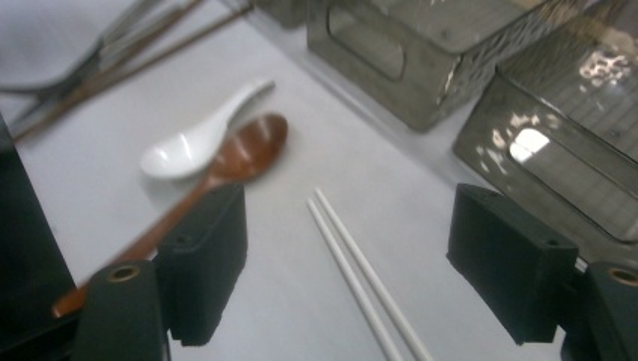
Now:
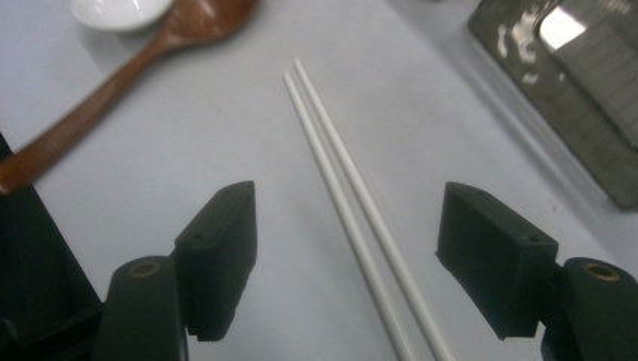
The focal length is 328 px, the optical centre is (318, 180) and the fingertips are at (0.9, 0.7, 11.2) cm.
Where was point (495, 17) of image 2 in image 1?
[473, 142]
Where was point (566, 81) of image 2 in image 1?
[542, 189]
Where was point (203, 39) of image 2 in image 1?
[241, 178]
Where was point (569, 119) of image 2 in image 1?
[556, 219]
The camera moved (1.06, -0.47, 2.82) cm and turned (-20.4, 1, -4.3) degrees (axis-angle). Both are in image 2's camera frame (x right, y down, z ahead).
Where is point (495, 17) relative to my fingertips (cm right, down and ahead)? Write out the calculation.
Match in image 1: (473, 142)
Lens distortion: small, but the parallax is too slight for a reliable depth
Estimated depth ≈ 18.6 cm
Right of the camera ≈ 10.2 cm
Down from the camera ≈ -9.4 cm
From the fingertips = (right, down, depth) − fingertips = (10.2, -9.4, 18.6) − (0.9, 0.7, 11.2) = (9.3, -10.1, 7.4) cm
Between the fingers? no
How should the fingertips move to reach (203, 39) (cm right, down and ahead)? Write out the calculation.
Match in image 1: (241, 178)
Lens distortion: small
Corrected for the turn = (241, 178) rotated by (20.4, -1, 4.3) degrees = (234, 49)
Disparity in x = 234 − 203 = 31 px
Pixels from centre = 234 − 318 = -84 px
Depth = (focal length × move right − pixels from centre × move ahead) / disparity = (328 × 1.06 − (-84) × 2.82) / 31 = (347.68 − (-236.88)) / 31 = 584.56 / 31 = 18.9 cm
Right of the camera = (x − centre x) × depth / focal length = (203 − 318) × 18.9 / 328 = -6.6 cm
Down from the camera = (y − centre y) × depth / focal length = (39 − 180) × 18.9 / 328 = -8.1 cm
From the fingertips = (right, down, depth) − fingertips = (-6.6, -8.1, 18.9) − (0.9, 0.7, 11.2) = (-7.5, -8.8, 7.7) cm
Between the fingers? no
